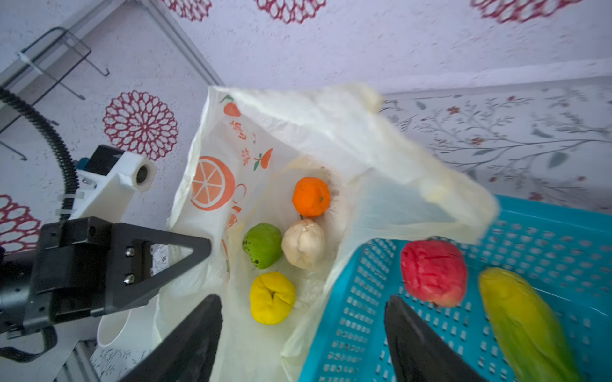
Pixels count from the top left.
Trimming the image from the bottom edge upward, which of the green ball or the yellow-green fruit seen at (528, 329) stays visible longer?

The green ball.

To find the green ball in the image after spotting the yellow-green fruit seen at (528, 329), should I look left or right?

Left.

If I drag the green ball straight away from the yellow-green fruit seen at (528, 329), which way does it move in the image, right or left?

Left.

Relative to the green ball, does the yellow-green fruit seen at (528, 329) belong to the foreground or the background of the shot?

The foreground.

